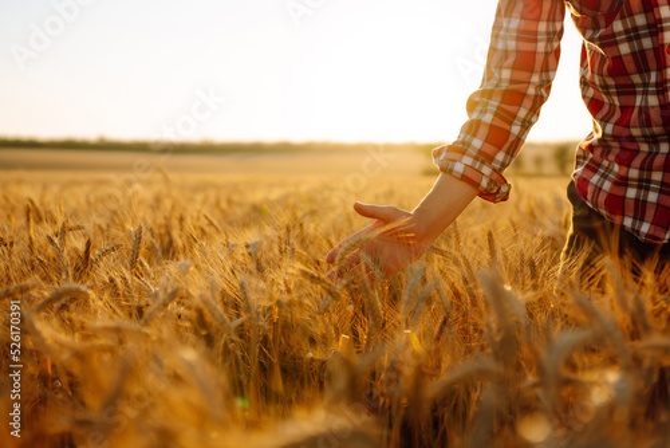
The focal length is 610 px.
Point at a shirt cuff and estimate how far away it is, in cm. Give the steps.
Pixel: (472, 172)
Opposite edges: (433, 149), (508, 195)
Size in pixels = √((508 − 433)² + (195 − 149)²) = 88 px
Real size ≈ 12.5 cm
Depth = focal length × real size ÷ size in pixels = 610 × 12.5 ÷ 88 = 86.6 cm
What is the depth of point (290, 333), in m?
0.731
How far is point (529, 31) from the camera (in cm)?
88.4
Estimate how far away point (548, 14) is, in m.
0.884
